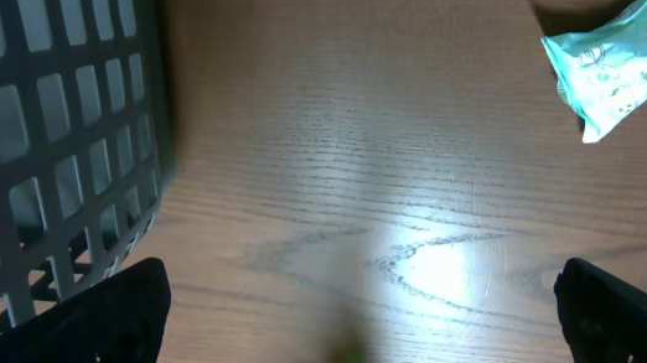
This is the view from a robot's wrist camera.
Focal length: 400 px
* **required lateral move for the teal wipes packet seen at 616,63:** right
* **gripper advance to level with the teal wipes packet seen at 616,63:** 5.5 in
